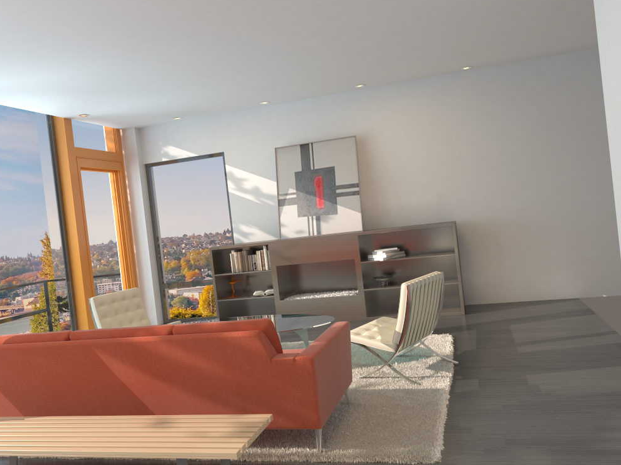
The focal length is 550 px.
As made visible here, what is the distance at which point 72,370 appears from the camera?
357 centimetres

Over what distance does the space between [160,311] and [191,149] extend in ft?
8.63

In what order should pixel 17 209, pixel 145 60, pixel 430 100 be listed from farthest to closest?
1. pixel 430 100
2. pixel 17 209
3. pixel 145 60

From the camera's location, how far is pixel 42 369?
3636 millimetres

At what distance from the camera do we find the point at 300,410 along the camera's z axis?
3223mm

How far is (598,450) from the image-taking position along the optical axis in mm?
2974

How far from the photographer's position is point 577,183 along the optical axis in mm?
7088

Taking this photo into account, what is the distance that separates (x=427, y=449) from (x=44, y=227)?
234 inches

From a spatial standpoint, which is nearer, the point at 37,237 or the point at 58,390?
the point at 58,390

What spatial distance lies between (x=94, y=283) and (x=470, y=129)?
18.6 feet

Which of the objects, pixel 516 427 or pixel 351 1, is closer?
pixel 516 427

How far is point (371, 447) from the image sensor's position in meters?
3.27

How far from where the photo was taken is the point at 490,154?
290 inches

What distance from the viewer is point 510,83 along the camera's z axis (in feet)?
23.8

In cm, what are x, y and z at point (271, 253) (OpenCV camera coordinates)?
(-54, 29, 757)

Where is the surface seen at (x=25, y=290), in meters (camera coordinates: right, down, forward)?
(-3.51, 0.71, 6.82)

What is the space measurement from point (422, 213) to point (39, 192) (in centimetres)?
510

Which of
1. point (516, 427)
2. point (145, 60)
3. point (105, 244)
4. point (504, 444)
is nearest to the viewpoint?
point (504, 444)

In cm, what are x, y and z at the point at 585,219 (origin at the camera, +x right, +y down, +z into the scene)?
(353, -16, 709)

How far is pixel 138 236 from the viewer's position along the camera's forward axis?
28.8 feet

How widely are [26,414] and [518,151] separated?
627cm

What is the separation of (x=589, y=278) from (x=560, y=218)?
0.85 m

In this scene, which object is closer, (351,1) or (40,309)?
(351,1)
